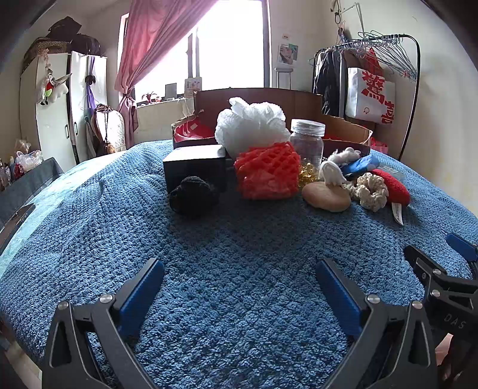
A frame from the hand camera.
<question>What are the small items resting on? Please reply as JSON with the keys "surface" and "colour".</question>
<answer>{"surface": "textured fabric cover", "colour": "blue"}</answer>
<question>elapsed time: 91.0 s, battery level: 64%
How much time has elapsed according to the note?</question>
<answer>The elapsed time is 91.0 s.</answer>
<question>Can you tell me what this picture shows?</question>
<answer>A robot's-eye view of a room shows a group of small items, including a clear jar, a black box and some crumpled or knitted things, with black gripper parts in the foreground and a clothes rack behind.</answer>
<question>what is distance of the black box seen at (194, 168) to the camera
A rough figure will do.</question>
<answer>7 inches</answer>
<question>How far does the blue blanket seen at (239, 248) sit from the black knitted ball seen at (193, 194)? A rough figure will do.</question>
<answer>2 inches</answer>
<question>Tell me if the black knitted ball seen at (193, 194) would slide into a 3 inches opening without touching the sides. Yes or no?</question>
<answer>yes</answer>
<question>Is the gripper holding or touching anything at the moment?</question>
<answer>No object is held</answer>
